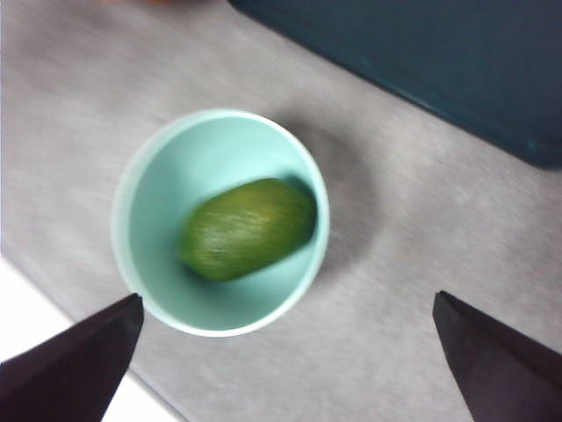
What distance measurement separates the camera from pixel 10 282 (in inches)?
12.27

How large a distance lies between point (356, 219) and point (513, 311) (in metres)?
0.099

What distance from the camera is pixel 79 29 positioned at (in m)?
0.323

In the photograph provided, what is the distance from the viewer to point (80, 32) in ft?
1.056

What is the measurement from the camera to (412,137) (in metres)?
0.242

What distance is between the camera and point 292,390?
245 millimetres

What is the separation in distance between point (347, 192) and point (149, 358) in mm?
176

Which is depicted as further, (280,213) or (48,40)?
(48,40)

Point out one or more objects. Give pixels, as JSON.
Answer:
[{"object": "bowl", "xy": [145, 299]}]

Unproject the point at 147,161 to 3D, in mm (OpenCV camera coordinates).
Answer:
(-79, -27, 223)

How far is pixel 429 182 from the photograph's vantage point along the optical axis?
0.237 metres

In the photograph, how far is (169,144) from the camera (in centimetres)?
22.3

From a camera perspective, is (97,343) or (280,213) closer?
(97,343)

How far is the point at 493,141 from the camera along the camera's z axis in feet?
0.739

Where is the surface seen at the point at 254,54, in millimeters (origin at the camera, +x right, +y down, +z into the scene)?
(-24, -108, 278)

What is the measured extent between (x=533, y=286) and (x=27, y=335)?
34.7 centimetres

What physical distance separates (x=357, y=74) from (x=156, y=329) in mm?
217

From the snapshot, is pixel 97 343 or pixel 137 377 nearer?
pixel 97 343
